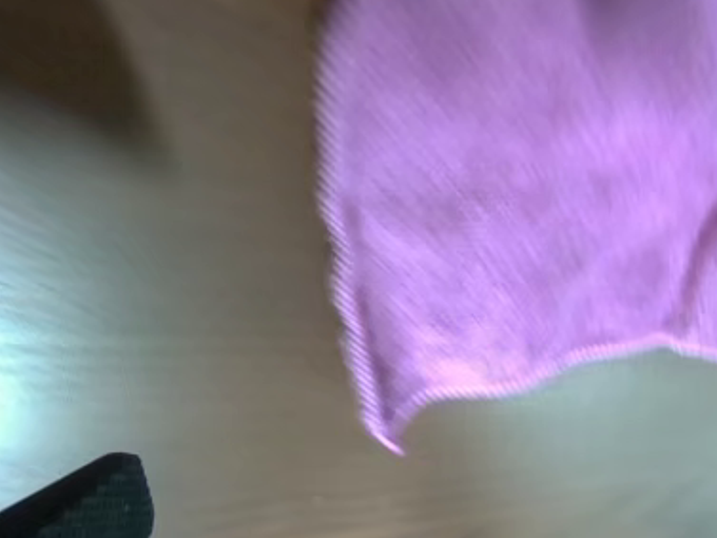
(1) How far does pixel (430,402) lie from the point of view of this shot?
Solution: About 20.9 centimeters from the camera.
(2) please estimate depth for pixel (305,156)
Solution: Maybe 14.6 centimeters.
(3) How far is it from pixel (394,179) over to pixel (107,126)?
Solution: That's roughly 6.6 centimeters.
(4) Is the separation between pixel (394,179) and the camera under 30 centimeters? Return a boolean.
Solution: true
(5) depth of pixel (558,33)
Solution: 15.6 centimeters or so.
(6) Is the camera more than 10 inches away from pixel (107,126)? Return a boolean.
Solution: false
